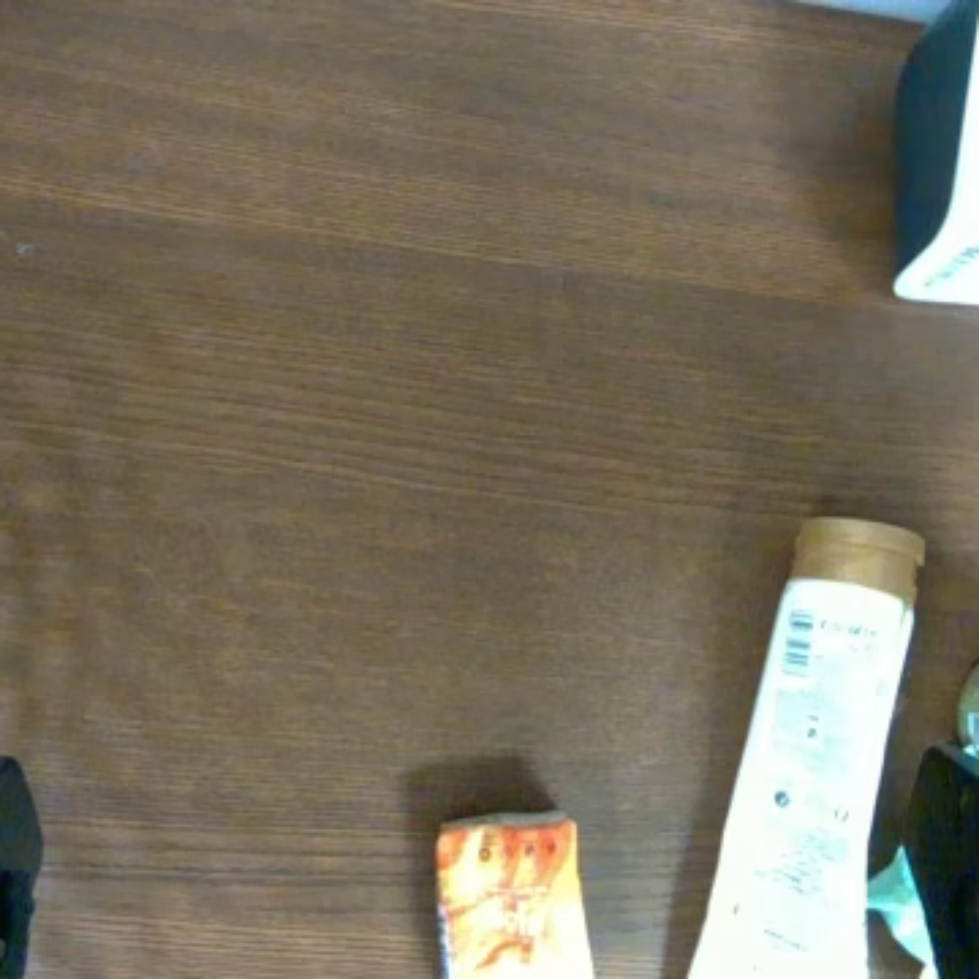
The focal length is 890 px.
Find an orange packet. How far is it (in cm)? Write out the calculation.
Pixel: (515, 936)
Edge pixels: (438, 905), (579, 893)
Apparent size = sqrt((579 - 438)**2 + (905 - 893)**2) = 142 px
Physical size ~ 5.3 cm
Depth = focal length * physical size / apparent size = 890 * 5.3 / 142 = 33.2 cm
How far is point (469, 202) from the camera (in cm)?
39.2
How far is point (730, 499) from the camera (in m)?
0.385
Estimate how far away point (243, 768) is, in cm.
35.0
